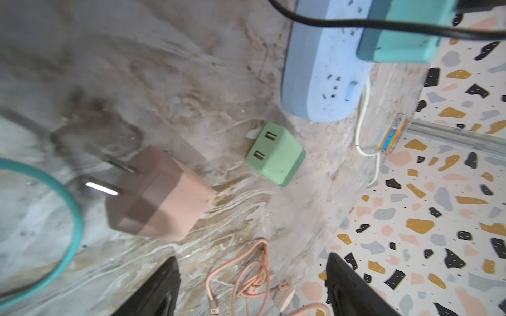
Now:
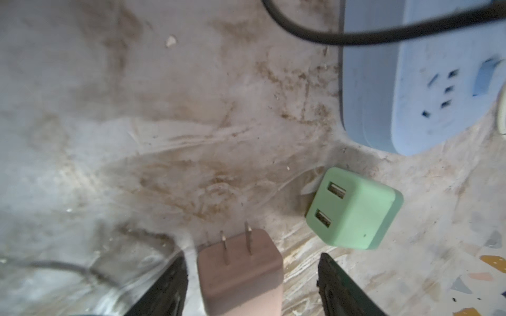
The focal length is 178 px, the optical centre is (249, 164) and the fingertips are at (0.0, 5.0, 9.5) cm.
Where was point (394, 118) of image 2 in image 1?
[310, 89]
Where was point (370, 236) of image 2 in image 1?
[285, 173]
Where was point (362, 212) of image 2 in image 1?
[283, 153]
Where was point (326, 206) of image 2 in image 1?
[262, 147]
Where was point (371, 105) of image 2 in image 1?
[300, 79]
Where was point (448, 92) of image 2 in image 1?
[335, 89]
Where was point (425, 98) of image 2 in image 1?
[325, 86]
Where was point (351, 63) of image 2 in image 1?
[293, 50]
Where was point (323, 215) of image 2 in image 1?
[259, 154]
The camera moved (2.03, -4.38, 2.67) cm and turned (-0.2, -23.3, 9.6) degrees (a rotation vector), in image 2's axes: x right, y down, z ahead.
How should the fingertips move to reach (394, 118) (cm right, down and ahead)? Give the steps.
Same point in image 1: (310, 89)
Lens distortion: small, but non-square pixels can throw off triangulation
Depth ~ 7.6 cm
Right of the camera = (x - centre x) * depth / focal length = (394 - 249) * 7.6 / 178 = 6.2 cm
Down from the camera = (y - centre y) * depth / focal length = (118 - 164) * 7.6 / 178 = -2.0 cm
From the fingertips = (right, down, depth) - fingertips = (6.2, -2.0, 7.6) - (0.0, 5.0, 9.5) = (6.2, -7.0, -1.9) cm
Between the fingers? no
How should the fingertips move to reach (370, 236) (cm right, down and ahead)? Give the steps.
Same point in image 1: (285, 173)
Lens distortion: small
With the camera's turn undone = (285, 173) rotated by (0.2, 23.3, -9.6) degrees = (373, 160)
Disparity in y = 160 - 236 = -76 px
Pixels from centre = 160 - 164 = -4 px
Depth = (focal length * move down - pixels from centre * move ahead) / disparity = (178 * (-4.38) - (-4) * 2.67) / (-76) = (-779.64 - (-10.68)) / (-76) = -768.96 / (-76) = 10.1 cm
Right of the camera ~ 6.9 cm
Down from the camera ~ 3.8 cm
From the fingertips = (right, down, depth) - fingertips = (6.9, 3.8, 10.1) - (0.0, 5.0, 9.5) = (6.9, -1.2, 0.6) cm
Between the fingers? no
